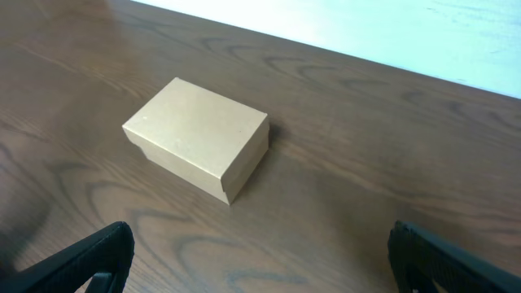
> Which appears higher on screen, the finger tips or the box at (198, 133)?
the box at (198, 133)
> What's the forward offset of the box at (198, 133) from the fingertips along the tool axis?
30.2 centimetres
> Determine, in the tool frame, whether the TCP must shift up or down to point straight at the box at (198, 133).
down
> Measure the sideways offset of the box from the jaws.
9.3 centimetres to the left
